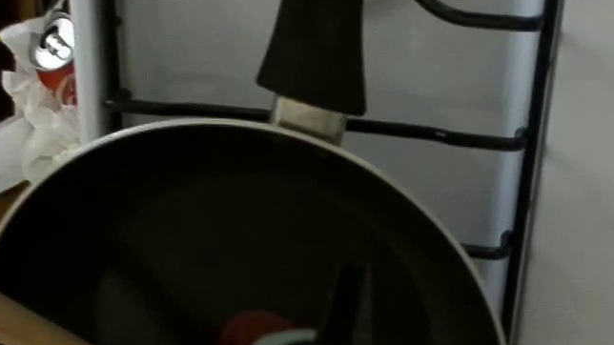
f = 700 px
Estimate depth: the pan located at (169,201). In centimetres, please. around 37.0 cm
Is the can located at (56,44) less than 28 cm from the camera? no
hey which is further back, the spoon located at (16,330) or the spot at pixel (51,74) the spot at pixel (51,74)
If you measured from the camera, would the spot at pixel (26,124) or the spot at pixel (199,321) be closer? the spot at pixel (199,321)
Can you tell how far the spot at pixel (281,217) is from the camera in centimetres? around 35.9 cm
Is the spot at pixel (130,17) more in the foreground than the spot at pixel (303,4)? no
